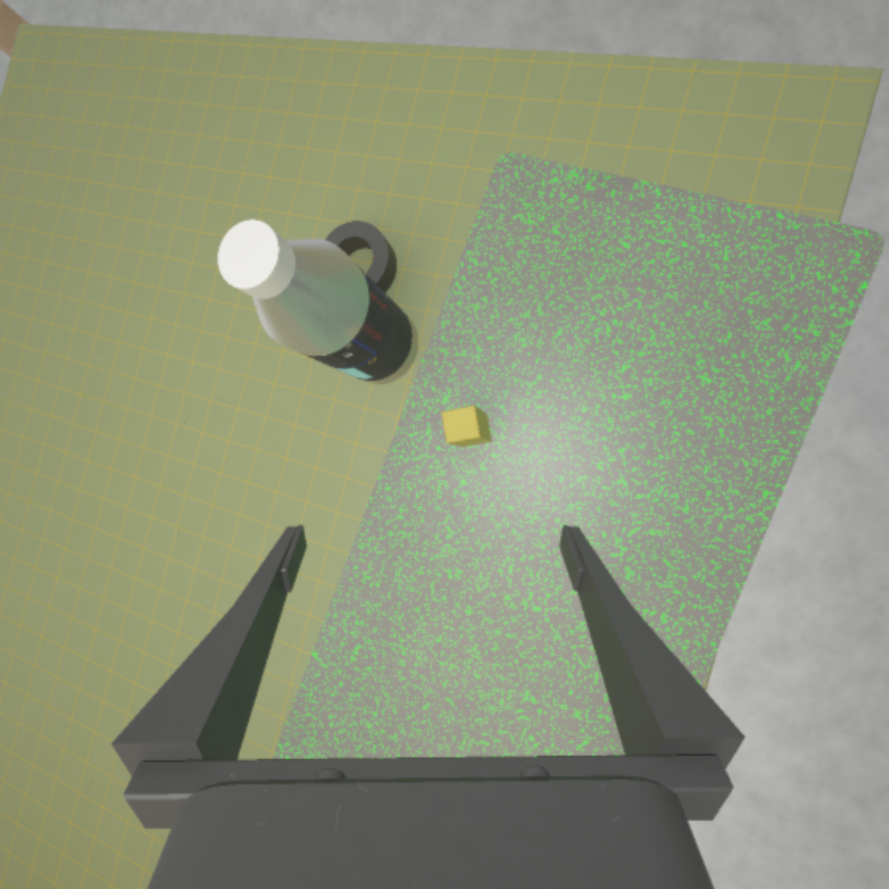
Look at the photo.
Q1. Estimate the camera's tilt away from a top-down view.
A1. 14 deg

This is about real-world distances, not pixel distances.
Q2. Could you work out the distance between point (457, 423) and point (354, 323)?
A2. 3.2 inches

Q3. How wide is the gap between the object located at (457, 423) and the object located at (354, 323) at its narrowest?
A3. 2.1 inches

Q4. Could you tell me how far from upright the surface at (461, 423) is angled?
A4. 90 deg

